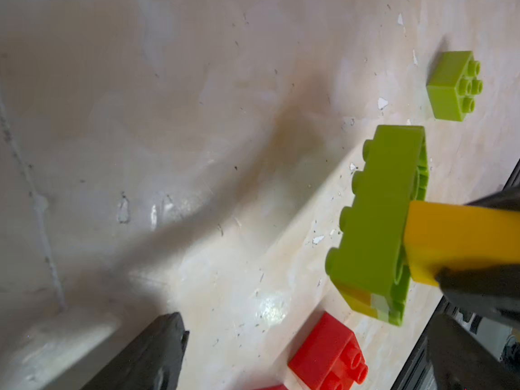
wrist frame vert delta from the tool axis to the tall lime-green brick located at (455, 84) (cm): up: 4.1
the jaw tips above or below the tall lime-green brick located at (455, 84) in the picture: below
